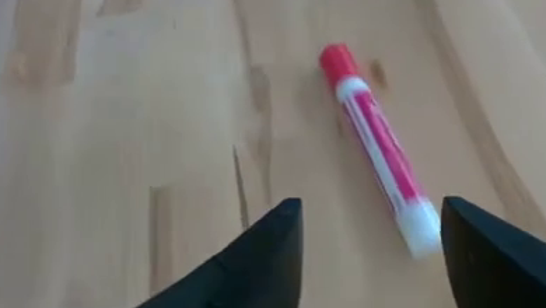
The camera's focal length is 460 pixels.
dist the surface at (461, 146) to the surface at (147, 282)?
Around 16.1 cm
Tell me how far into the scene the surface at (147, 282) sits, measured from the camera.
Around 21.3 cm
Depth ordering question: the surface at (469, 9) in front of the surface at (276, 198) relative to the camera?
No
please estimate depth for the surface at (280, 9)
Around 28.3 cm
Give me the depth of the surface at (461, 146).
Around 21.7 cm
